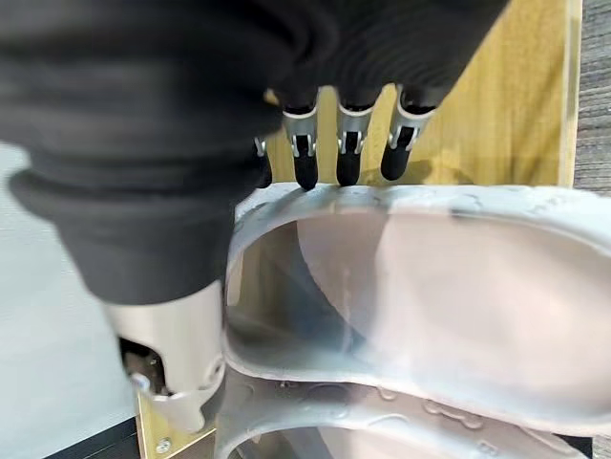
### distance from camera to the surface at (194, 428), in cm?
Roughly 9.1 centimetres.

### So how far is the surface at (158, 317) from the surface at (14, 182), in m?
Roughly 0.034 metres.

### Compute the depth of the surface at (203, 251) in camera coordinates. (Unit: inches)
Roughly 2.4 inches.

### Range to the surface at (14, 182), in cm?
Roughly 4.8 centimetres.

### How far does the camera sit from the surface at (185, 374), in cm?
Roughly 7.4 centimetres.

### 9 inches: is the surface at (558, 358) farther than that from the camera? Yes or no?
No.

